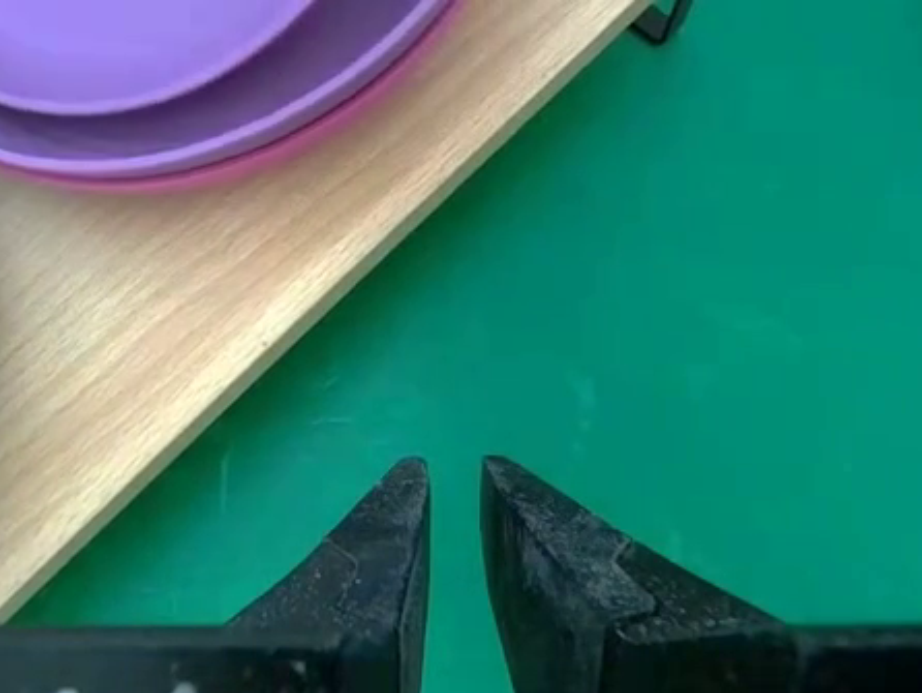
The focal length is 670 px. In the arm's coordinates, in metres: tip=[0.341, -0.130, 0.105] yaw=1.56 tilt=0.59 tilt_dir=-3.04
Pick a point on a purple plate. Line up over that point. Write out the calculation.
Purple plate: at (354, 34)
Spot straight below the gripper: (454, 517)
Offset right in the image ≈ -0.020 m
Offset up in the image ≈ 0.104 m
Image right, in the arm's axes = (cos(yaw), sin(yaw)) = (cos(1.56), sin(1.56)) = (0.011, 1.000)
Image up, in the arm's axes = (-sin(yaw), cos(yaw)) = (-1.000, 0.011)
Move = offset right × image right + offset up × image up = -0.020 × (0.011, 1.000) + 0.104 × (-1.000, 0.011) = (-0.104, -0.019) m
Target = tip + move = (0.341, -0.130) + (-0.104, -0.019) = (0.237, -0.149) m
Distance to move = √((-0.104)² + (-0.019)²) = 0.106 m
Lined up before moving (within 0.02 m)? 0.106 ≥ 0.02, so no
